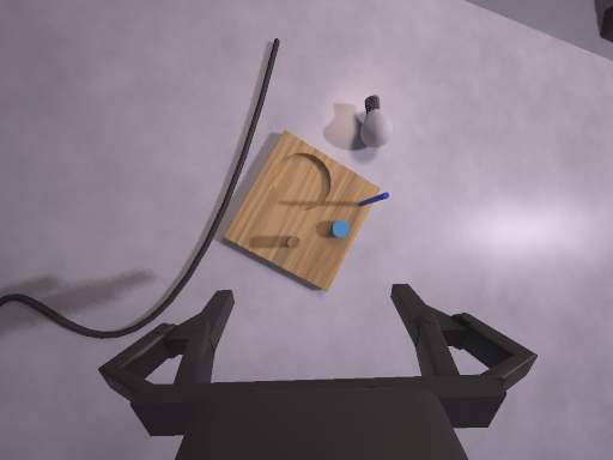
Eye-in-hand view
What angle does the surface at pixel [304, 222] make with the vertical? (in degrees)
90 deg

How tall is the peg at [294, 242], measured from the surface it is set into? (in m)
0.021 meters

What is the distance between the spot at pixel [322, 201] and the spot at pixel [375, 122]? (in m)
0.084 meters

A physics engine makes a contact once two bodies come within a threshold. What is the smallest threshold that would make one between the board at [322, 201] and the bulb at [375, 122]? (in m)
0.029 meters

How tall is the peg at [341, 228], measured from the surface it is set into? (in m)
0.009 meters

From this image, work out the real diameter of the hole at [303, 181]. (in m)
0.054 meters

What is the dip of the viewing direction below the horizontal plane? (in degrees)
81 deg

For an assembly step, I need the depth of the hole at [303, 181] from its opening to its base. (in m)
0.005 meters

